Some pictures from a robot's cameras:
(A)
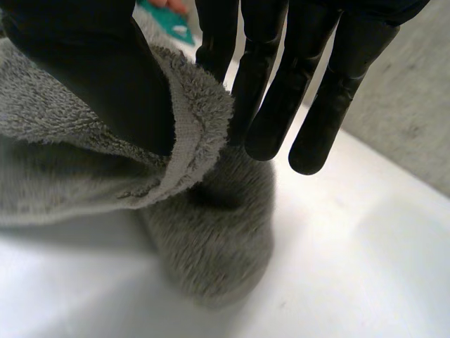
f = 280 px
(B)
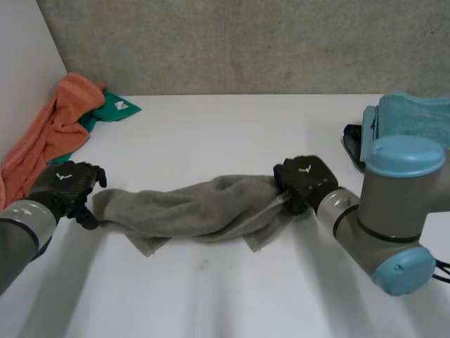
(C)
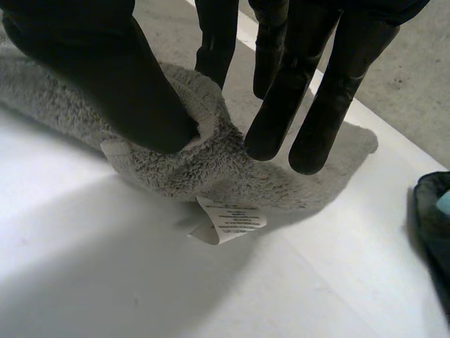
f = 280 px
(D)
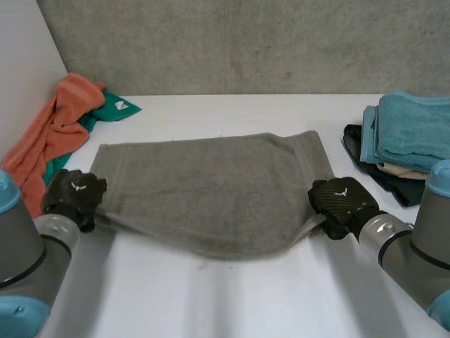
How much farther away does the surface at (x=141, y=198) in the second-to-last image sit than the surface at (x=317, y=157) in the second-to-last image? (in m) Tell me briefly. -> 0.040m.
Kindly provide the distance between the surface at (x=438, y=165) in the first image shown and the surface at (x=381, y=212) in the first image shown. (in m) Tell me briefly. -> I get 0.304m.
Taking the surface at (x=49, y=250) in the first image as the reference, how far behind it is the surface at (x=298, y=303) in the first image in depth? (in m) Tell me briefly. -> Around 0.036m deeper.
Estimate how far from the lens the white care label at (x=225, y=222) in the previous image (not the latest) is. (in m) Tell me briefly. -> The depth is 0.161m.
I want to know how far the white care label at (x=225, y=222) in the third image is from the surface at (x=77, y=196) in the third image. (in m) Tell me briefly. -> approx 0.079m
